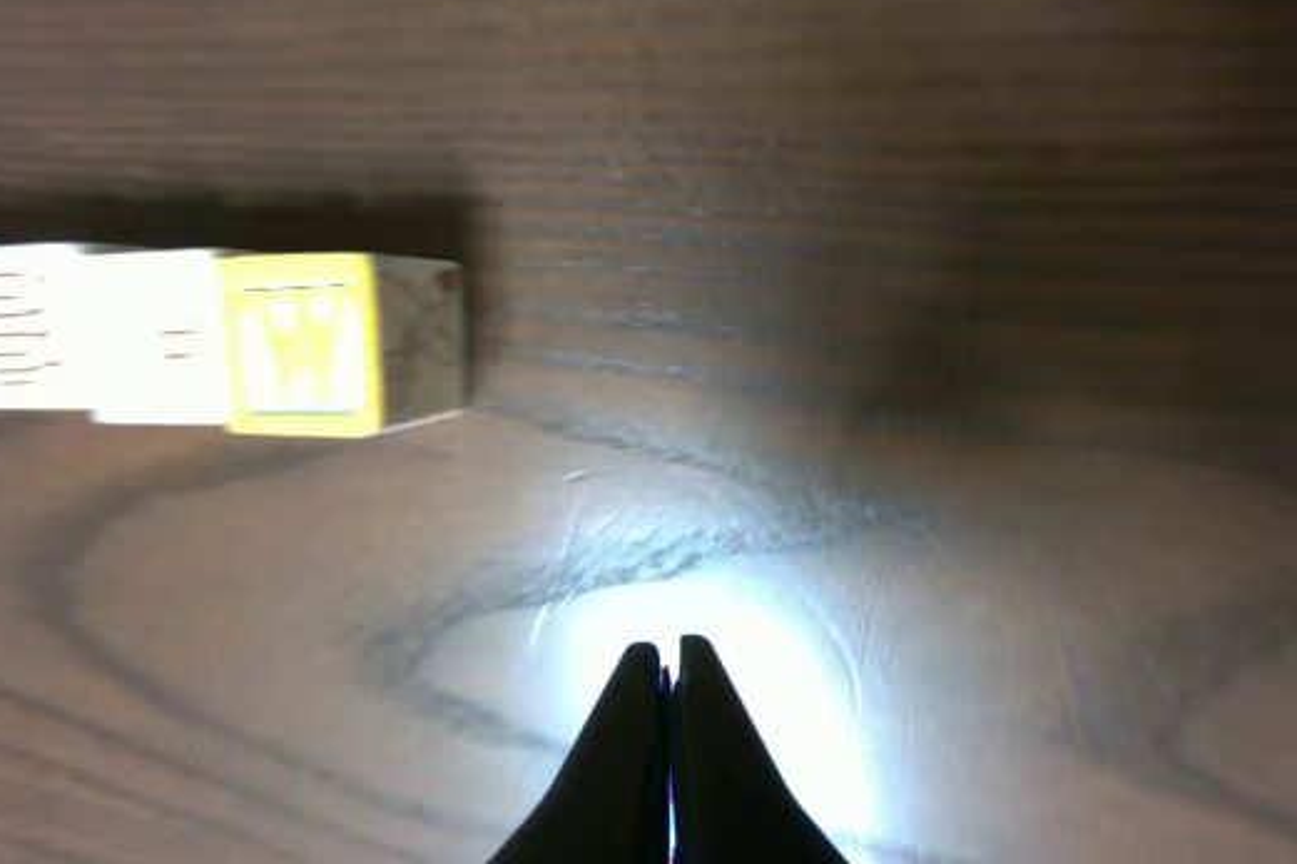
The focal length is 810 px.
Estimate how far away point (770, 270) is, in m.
0.139
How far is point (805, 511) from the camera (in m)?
0.143
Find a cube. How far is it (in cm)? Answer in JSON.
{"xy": [344, 319], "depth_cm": 12.8}
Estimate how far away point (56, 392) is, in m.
0.145
